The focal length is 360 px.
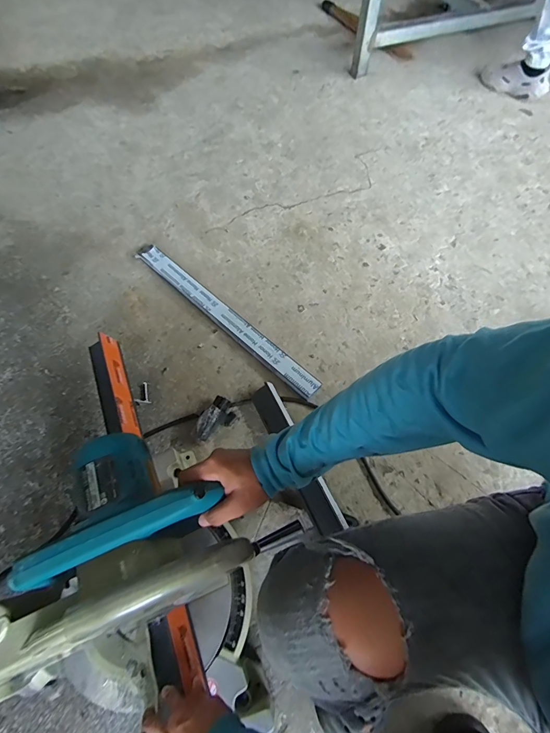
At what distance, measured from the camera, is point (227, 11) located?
186.5cm

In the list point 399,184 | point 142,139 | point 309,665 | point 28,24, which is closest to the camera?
point 309,665

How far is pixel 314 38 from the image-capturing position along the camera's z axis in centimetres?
177.1

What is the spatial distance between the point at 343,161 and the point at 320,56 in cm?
78.2

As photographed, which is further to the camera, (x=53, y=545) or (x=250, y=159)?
(x=250, y=159)

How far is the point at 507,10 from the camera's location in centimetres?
149.0

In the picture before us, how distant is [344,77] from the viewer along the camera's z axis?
1561mm

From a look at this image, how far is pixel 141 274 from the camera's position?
1.027m

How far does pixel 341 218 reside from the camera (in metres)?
1.144

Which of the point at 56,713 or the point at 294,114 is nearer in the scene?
the point at 56,713

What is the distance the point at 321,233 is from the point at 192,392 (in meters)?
0.628

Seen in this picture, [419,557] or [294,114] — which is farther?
[294,114]

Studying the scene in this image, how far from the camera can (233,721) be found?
44.7 centimetres

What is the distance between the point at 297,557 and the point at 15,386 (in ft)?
2.744

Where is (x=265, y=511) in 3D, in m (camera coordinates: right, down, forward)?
(-0.018, 0.294, 0.736)

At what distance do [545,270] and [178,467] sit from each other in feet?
3.696

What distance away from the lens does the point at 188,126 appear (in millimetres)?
1407

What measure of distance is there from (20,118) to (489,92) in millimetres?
1874

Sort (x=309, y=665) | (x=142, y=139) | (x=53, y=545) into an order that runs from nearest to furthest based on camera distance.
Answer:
(x=309, y=665)
(x=53, y=545)
(x=142, y=139)

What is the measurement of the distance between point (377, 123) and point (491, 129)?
42.5 centimetres

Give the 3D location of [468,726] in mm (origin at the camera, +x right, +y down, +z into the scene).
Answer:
(302, 563, 569)

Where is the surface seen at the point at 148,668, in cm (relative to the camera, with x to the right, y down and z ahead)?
(-18.6, 44.6, 53.8)

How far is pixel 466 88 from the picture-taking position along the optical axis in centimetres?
151.6
